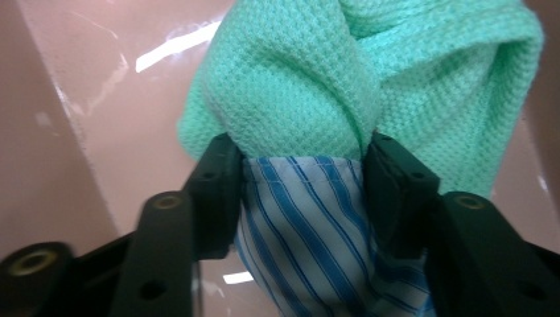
**Question:** Do you see a blue-and-white striped cloth anywhere?
**Answer:** yep

